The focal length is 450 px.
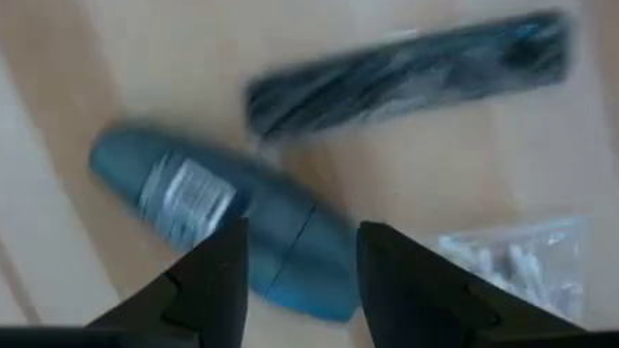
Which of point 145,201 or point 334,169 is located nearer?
point 145,201

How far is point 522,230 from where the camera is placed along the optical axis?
0.675 feet

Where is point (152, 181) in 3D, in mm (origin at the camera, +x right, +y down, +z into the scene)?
(-57, 3, 159)

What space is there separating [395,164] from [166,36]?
0.107m

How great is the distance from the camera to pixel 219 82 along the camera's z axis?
0.178 m

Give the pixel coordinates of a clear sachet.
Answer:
(511, 255)

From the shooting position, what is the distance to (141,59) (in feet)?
0.565

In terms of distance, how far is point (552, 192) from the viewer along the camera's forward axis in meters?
0.203

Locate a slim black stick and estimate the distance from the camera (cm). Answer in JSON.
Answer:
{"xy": [413, 71], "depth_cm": 17.9}

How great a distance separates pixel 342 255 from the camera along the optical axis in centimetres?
15.8

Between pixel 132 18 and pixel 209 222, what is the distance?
86 millimetres

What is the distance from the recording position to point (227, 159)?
0.161 metres

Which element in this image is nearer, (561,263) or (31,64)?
(31,64)

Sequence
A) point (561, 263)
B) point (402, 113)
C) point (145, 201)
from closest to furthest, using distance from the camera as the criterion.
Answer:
point (145, 201)
point (402, 113)
point (561, 263)

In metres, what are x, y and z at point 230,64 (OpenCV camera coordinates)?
(-0.032, -0.044, 0.176)

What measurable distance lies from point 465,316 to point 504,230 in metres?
0.154

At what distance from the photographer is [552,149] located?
0.198 meters

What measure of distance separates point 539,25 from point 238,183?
0.130 metres

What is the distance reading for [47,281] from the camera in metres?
0.191

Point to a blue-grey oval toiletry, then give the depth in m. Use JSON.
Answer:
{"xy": [212, 215], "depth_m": 0.155}
